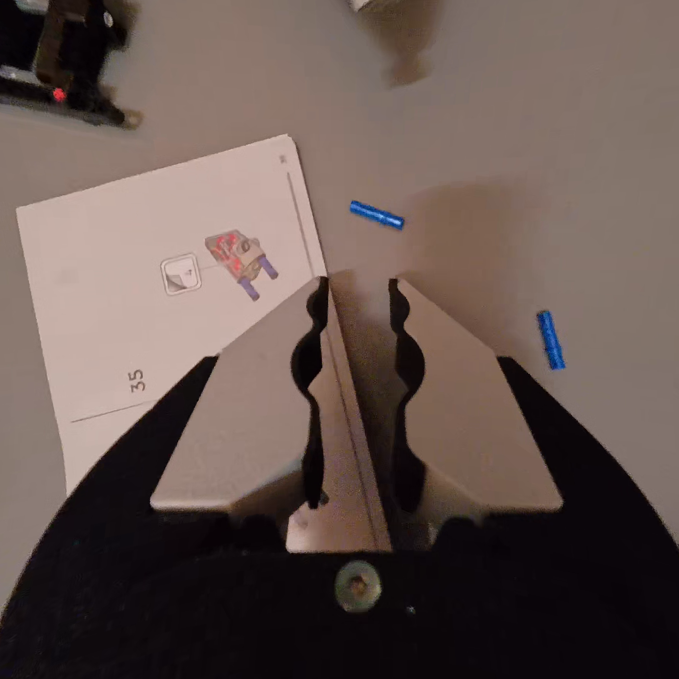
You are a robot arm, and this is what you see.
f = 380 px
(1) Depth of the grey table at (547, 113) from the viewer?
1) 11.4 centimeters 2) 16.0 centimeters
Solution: 2)
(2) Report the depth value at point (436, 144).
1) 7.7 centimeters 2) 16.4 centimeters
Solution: 2)
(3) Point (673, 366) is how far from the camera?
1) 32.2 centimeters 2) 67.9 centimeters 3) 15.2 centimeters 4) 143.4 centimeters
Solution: 3)
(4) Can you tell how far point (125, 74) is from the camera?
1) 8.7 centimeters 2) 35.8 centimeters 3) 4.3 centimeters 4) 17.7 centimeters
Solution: 4)
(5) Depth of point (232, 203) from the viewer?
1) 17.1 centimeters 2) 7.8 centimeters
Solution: 1)
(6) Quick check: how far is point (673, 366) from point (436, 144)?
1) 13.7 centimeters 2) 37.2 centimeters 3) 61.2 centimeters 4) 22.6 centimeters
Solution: 1)
